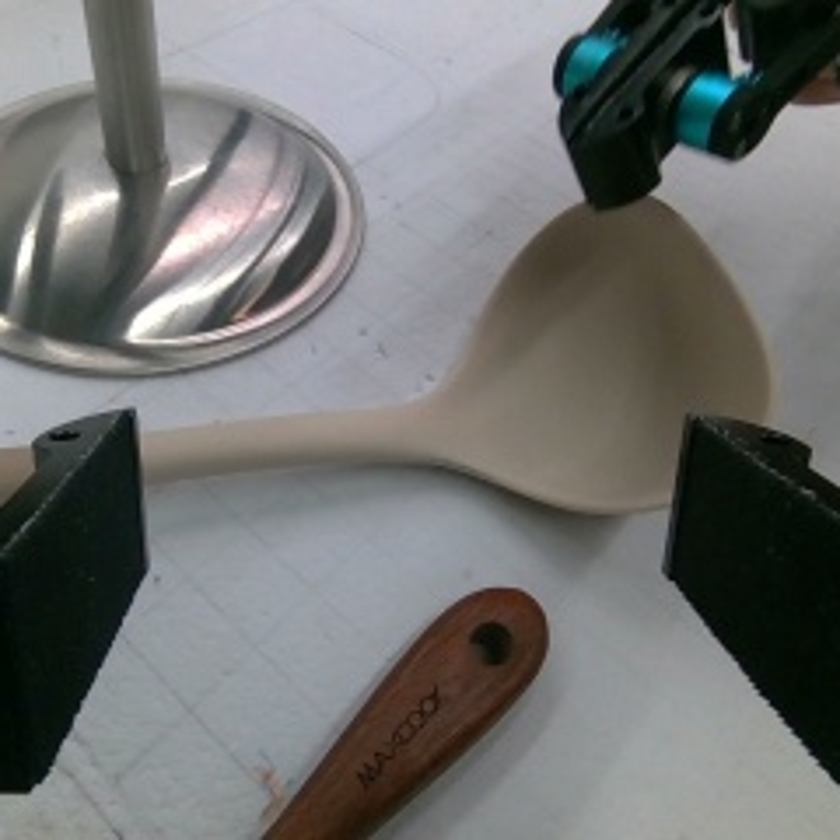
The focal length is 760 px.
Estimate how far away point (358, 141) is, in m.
0.290
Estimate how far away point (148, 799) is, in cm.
15.4
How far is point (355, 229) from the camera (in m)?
0.257
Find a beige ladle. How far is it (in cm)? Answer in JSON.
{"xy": [621, 376], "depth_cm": 20.0}
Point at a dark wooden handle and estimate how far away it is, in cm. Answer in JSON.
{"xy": [414, 712], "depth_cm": 15.6}
